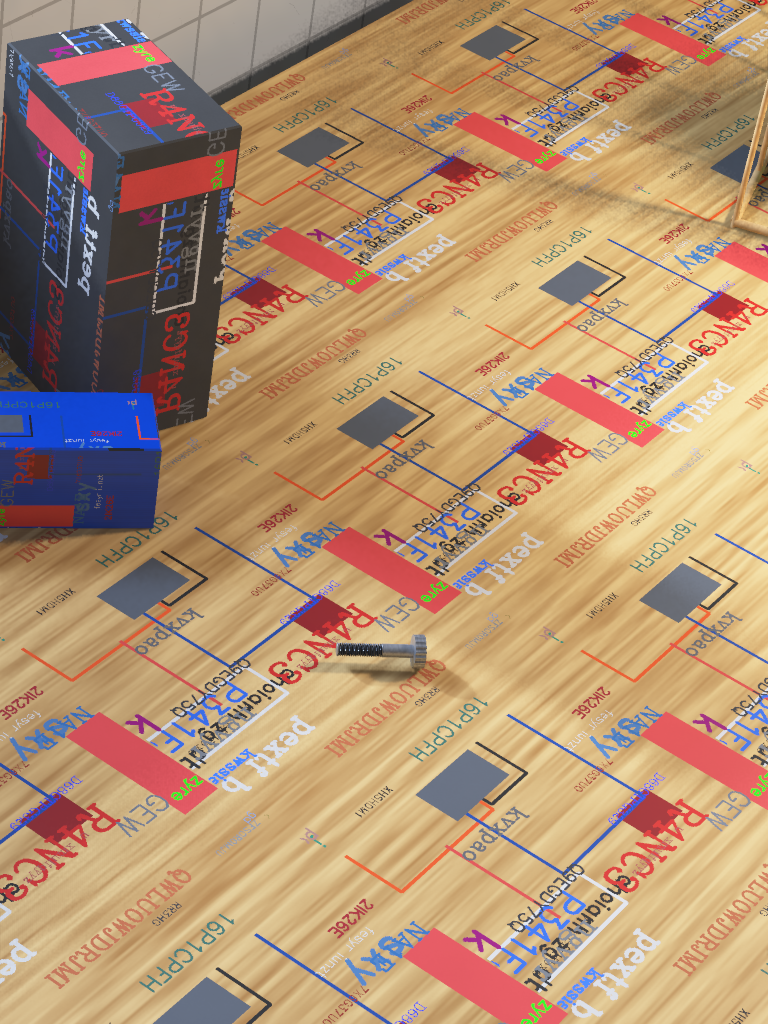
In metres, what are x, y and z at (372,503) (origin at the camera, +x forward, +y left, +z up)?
(1.289, 0.005, 0.004)

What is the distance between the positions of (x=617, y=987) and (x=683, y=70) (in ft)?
2.34

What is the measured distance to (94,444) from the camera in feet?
4.01

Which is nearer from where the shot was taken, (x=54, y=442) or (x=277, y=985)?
(x=277, y=985)

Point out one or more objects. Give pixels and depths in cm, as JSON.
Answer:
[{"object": "bolt", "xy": [389, 650], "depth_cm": 119.8}]

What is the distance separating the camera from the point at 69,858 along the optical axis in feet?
3.59

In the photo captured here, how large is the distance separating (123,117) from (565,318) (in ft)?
0.99

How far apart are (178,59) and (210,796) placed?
56.3cm

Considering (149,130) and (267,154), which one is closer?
(149,130)

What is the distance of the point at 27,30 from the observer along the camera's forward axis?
1431 millimetres

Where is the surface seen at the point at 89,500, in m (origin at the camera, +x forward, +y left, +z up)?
(1.237, 0.128, 0.005)

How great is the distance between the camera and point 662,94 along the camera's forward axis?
1.61 metres

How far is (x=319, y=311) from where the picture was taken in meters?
1.40

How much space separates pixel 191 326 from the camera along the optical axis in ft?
4.20

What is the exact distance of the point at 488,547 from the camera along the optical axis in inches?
50.23

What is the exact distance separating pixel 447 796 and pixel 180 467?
229 millimetres

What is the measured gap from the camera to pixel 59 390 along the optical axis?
4.267ft
